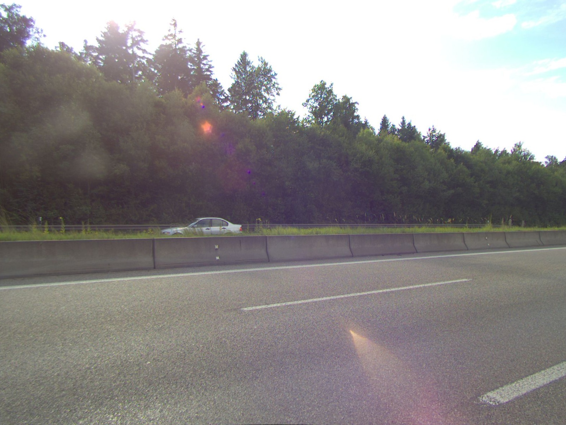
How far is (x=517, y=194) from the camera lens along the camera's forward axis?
5892 cm

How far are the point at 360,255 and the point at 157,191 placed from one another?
23.8 meters

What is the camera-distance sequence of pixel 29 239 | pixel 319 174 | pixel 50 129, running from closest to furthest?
pixel 29 239
pixel 50 129
pixel 319 174

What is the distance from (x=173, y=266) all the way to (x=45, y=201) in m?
22.2

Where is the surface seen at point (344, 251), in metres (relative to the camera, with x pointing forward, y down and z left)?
(12.81, 1.37, -2.24)

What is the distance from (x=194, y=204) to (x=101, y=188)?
7.78m

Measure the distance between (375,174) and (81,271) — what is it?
3774 cm

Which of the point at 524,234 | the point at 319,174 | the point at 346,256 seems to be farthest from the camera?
the point at 319,174

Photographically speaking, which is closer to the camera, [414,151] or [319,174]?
[319,174]

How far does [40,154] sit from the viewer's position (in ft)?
84.9

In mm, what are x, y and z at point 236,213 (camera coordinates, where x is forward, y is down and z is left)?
(33516, 92, 4461)

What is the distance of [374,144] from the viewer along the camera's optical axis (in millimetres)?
45968

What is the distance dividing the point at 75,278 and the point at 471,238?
1661 centimetres

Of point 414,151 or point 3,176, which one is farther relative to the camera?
point 414,151

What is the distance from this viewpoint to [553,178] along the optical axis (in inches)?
2628

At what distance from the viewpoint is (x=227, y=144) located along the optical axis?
3348 centimetres

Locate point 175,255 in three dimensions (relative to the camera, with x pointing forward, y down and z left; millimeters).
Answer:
(9840, 1167, 3055)

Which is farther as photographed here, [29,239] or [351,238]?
[351,238]

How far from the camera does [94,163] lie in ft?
89.1

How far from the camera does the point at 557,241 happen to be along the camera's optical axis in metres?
20.8

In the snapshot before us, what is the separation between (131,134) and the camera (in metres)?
28.4

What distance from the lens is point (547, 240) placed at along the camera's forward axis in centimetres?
2040

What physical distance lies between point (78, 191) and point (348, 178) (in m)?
28.4
